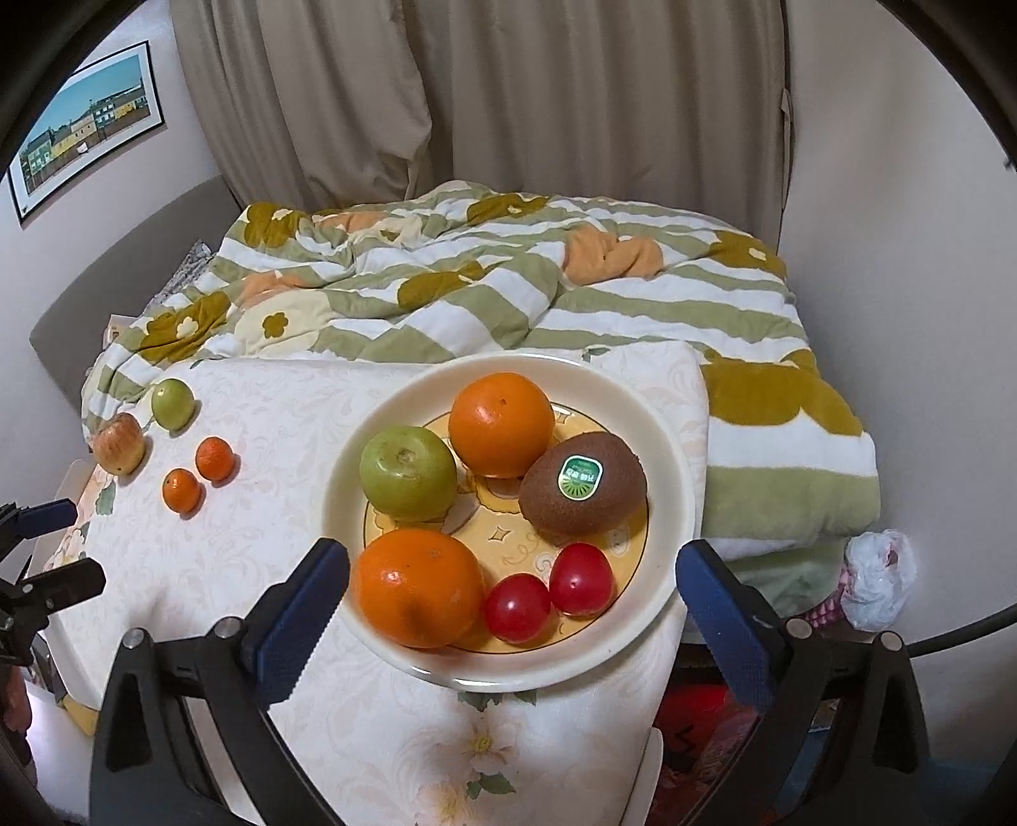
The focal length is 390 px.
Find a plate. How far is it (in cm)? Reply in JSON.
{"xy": [588, 399], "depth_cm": 24.2}
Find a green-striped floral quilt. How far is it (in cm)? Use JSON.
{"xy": [446, 274], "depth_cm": 70.2}
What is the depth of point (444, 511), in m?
0.20
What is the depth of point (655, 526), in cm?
18.7
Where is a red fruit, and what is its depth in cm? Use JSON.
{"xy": [580, 586], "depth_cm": 15.9}
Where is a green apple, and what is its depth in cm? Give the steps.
Pixel: (407, 469)
Edge pixels: (360, 473), (457, 473)
Apparent span = 457 - 360 = 97 px
Physical span: about 5.0 cm
Depth = focal length * physical span / apparent span = 390 * 5.0 / 97 = 20.1 cm
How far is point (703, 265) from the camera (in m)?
0.69
